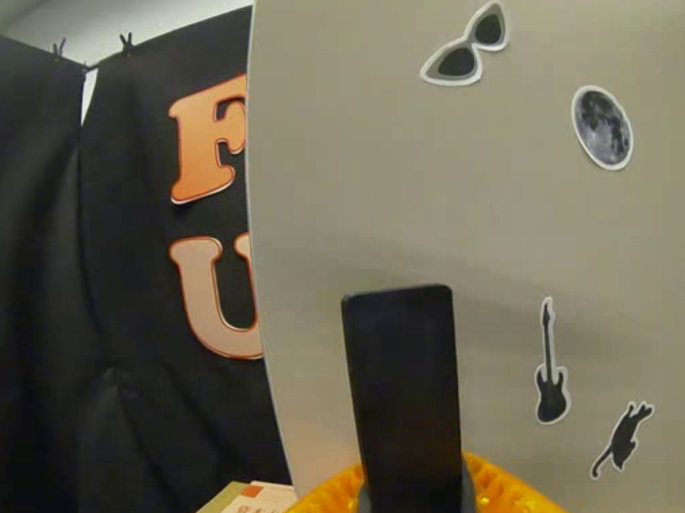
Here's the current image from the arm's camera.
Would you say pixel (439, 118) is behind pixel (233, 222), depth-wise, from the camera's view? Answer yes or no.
No
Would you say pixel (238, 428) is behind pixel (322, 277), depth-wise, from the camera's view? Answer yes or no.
Yes
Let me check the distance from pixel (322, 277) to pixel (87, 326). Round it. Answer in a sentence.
The distance from pixel (322, 277) to pixel (87, 326) is 100 cm.
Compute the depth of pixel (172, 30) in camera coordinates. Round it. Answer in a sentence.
From the viewpoint of this photo, pixel (172, 30) is 99 cm away.
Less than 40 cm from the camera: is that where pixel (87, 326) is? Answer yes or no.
No
